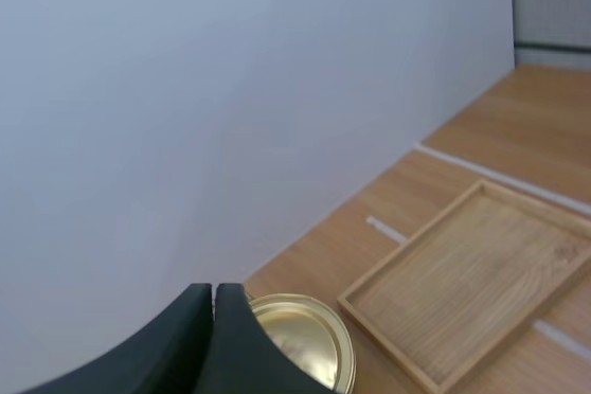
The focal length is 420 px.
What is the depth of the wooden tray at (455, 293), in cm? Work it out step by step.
True size ≈ 16.4 cm
Edges: (428, 225), (525, 328)
Size in pixels = √((525 − 428)² + (328 − 225)²) = 141 px
Distance = focal length × true size ÷ size in pixels = 420 × 16.4 ÷ 141 = 48.9 cm
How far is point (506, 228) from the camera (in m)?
0.504
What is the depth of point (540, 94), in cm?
66.8
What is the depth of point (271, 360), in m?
0.072
